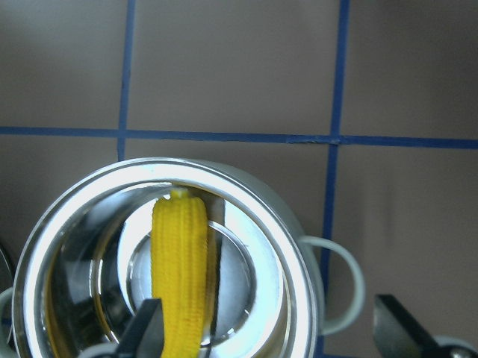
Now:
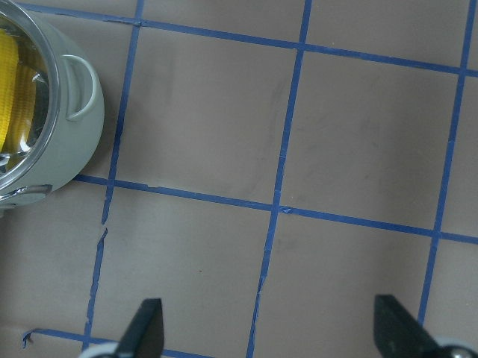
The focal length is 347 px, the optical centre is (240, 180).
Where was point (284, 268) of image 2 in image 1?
out of view
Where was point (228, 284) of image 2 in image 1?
out of view
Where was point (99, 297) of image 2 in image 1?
out of view
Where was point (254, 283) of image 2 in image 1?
out of view
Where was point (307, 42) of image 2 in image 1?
out of view
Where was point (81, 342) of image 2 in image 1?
out of view
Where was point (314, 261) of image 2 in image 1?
out of view
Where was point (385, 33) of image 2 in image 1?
out of view
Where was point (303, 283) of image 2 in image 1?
out of view
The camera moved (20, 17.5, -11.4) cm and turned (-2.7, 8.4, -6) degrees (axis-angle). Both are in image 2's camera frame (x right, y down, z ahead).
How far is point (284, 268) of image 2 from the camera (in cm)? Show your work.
Match in image 1: out of view, so can't triangulate
Depth ≈ 50.4 cm
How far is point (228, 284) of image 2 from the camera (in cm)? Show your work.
Match in image 1: out of view, so can't triangulate
Depth ≈ 50.6 cm
